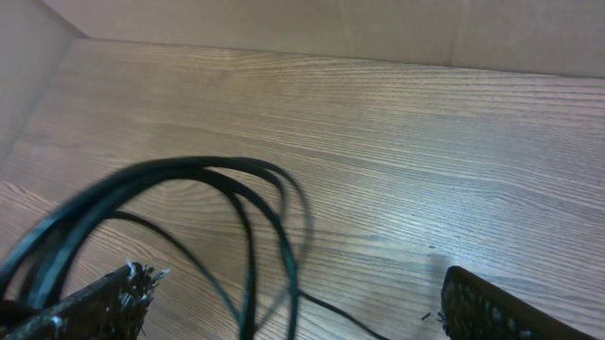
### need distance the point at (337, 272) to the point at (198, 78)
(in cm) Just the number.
43.3

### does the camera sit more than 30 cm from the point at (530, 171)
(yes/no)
Yes

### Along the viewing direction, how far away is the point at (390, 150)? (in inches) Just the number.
16.4

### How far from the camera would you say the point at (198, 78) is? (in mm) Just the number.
581

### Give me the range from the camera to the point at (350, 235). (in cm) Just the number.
39.8

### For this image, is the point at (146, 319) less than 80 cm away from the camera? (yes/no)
Yes

